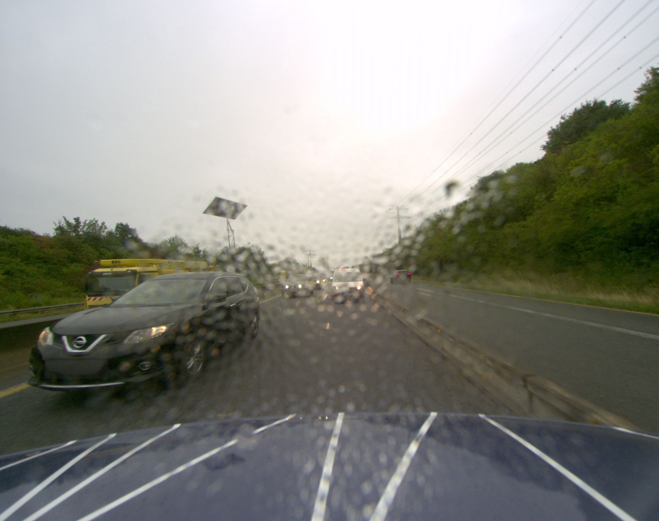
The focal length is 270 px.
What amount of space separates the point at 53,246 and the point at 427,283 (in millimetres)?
43962

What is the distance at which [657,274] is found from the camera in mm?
10110

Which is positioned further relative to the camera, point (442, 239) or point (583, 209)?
point (442, 239)

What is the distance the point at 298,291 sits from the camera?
1772 centimetres

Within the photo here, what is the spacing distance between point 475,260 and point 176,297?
1043 inches

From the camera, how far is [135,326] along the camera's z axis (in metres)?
3.77

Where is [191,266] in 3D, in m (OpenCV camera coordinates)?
(-8.46, 0.46, 17.39)

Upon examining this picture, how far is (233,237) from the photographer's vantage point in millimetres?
19060

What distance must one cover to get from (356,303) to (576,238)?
491 inches

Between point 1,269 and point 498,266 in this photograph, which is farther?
point 1,269

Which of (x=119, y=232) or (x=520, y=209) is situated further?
(x=119, y=232)

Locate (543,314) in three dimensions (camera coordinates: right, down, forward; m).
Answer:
(7.15, 1.83, 8.69)

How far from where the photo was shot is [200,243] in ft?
220

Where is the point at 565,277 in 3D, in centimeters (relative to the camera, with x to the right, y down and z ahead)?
(1289, 98, 1426)

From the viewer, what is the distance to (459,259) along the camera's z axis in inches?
1112

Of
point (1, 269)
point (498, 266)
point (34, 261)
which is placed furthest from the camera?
point (34, 261)

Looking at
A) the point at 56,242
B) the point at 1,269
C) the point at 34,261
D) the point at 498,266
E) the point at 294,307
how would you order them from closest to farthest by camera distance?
1. the point at 294,307
2. the point at 498,266
3. the point at 1,269
4. the point at 34,261
5. the point at 56,242

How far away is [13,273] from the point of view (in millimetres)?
27796

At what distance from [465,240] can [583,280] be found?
13987mm

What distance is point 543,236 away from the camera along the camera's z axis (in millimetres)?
15190

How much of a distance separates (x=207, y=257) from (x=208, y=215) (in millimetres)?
52724

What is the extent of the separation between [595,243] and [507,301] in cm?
571

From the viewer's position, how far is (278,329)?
27.5 feet
